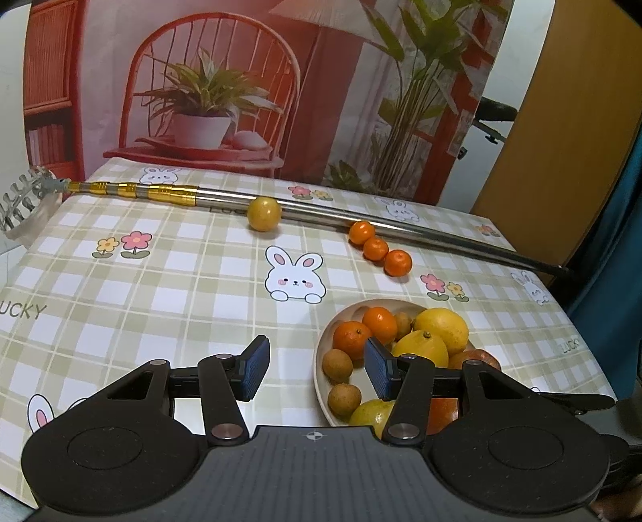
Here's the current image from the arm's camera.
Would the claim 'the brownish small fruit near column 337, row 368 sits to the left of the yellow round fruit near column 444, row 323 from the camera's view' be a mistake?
no
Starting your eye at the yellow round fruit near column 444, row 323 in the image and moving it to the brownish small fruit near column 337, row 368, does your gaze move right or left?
left
